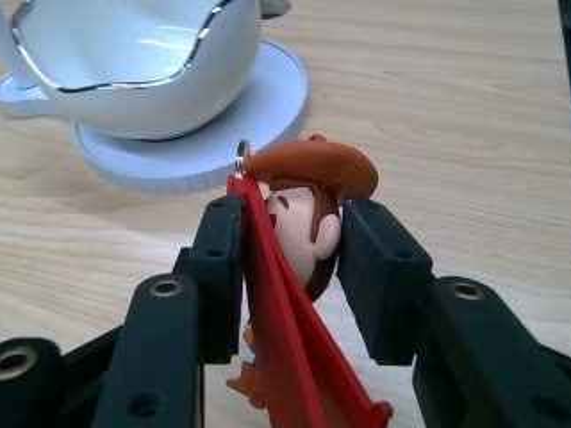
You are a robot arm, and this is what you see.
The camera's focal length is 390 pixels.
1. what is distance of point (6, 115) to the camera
Roughly 11.8 in.
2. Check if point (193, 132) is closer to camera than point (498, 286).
No.
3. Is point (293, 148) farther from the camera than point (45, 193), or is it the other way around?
Point (45, 193).
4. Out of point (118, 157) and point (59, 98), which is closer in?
Point (59, 98).
